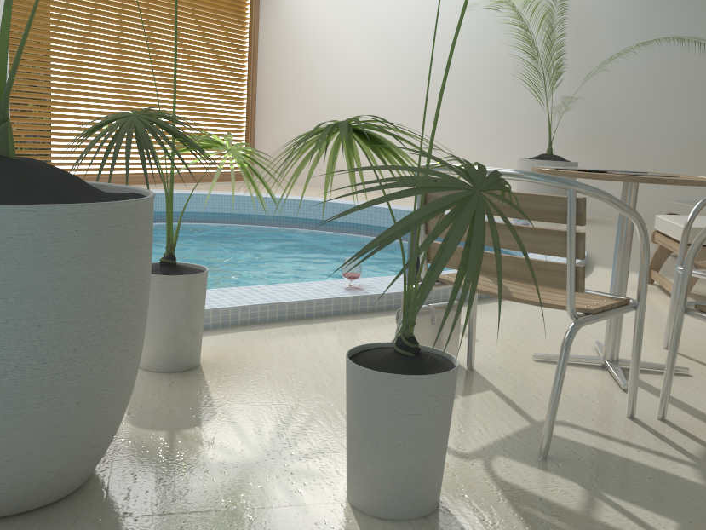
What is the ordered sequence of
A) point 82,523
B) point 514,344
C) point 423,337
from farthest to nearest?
point 514,344, point 423,337, point 82,523

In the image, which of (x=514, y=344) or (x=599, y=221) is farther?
(x=599, y=221)

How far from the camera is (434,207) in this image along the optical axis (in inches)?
48.2

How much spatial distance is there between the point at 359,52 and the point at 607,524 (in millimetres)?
9501

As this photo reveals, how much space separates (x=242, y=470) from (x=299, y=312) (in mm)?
1500

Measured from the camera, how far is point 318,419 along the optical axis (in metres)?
2.14

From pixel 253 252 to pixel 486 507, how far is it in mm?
5045

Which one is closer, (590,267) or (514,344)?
(514,344)

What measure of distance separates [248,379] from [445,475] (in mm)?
845

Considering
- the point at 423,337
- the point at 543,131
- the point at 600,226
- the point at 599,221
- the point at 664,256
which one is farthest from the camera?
the point at 543,131

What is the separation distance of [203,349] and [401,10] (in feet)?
27.2

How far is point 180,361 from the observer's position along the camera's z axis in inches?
97.5

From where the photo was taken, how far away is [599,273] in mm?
4929

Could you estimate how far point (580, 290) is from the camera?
1983 mm

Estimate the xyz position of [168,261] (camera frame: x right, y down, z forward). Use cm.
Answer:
(-61, -1, 249)

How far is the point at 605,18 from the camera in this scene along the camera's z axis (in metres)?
8.73

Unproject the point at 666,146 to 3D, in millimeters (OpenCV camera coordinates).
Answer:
(3569, -1353, 8554)

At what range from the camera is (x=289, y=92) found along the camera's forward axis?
11142 millimetres

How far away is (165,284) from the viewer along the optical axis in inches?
94.4

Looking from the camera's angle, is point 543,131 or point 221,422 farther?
point 543,131

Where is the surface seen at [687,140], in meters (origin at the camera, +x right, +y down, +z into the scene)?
(3.76, -1.40, 8.43)

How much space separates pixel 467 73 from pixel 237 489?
8685mm

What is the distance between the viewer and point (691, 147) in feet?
27.6
